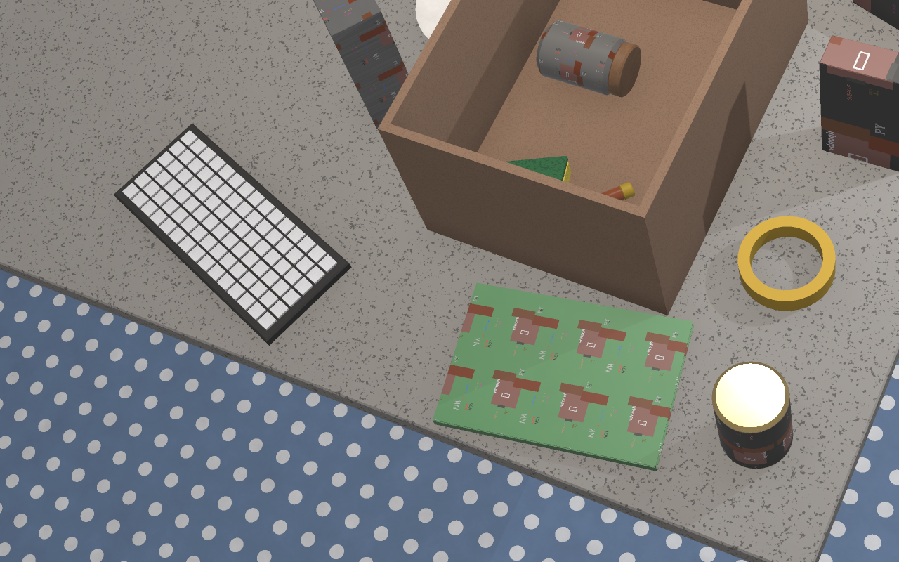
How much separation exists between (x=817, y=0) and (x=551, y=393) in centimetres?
57.0

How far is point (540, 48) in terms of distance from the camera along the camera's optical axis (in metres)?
1.816

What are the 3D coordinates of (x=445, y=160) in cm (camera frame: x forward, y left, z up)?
(161.4, 0.4, 12.3)

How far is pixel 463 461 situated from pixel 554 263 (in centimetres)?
88.5

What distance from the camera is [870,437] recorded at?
7.927 ft

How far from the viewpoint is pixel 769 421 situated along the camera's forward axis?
4.945 ft

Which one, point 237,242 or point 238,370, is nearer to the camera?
point 237,242

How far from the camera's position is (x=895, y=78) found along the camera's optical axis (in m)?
1.572

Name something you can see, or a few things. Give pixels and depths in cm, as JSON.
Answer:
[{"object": "jar", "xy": [588, 59], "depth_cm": 179.2}, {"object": "box", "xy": [366, 51], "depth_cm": 177.0}]

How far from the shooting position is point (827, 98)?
1651 millimetres

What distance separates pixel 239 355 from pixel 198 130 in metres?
0.310

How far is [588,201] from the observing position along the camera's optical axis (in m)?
1.537

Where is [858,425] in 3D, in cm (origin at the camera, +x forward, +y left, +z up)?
(160.0, -41.4, -14.6)

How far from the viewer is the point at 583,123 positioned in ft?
6.003

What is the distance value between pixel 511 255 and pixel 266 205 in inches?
12.07

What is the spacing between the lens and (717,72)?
156.7cm

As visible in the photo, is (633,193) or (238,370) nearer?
(633,193)
